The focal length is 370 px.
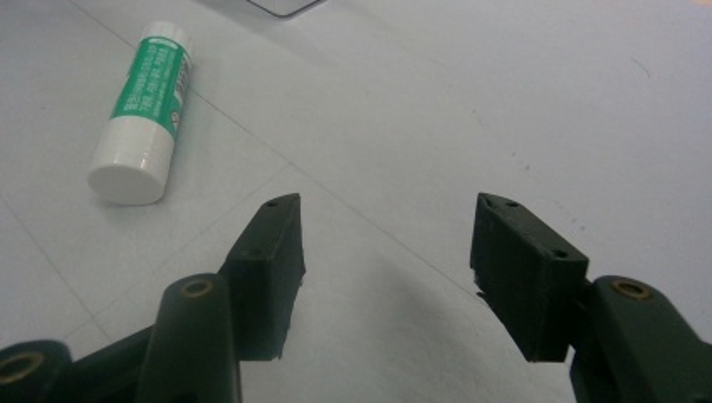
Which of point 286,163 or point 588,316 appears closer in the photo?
point 588,316

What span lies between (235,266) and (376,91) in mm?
146

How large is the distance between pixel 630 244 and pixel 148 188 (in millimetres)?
194

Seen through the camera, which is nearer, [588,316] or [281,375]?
[588,316]

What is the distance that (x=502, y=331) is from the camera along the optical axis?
12.7 centimetres

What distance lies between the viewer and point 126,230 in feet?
0.469

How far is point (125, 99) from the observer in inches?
5.81

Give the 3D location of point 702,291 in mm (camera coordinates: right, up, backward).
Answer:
(132, -34, -138)

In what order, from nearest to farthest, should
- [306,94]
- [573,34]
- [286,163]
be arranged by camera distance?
[286,163] < [306,94] < [573,34]

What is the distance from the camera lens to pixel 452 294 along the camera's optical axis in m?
0.133

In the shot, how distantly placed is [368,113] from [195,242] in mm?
101

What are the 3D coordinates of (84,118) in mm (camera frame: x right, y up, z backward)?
(-132, 40, -177)

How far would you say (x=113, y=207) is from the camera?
0.149 metres

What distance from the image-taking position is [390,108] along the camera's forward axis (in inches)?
7.39

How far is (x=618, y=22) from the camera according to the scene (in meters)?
0.243

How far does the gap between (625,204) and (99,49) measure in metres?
0.285

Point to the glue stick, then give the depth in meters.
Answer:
(143,108), 0.146 meters

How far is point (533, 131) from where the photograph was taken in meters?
0.182
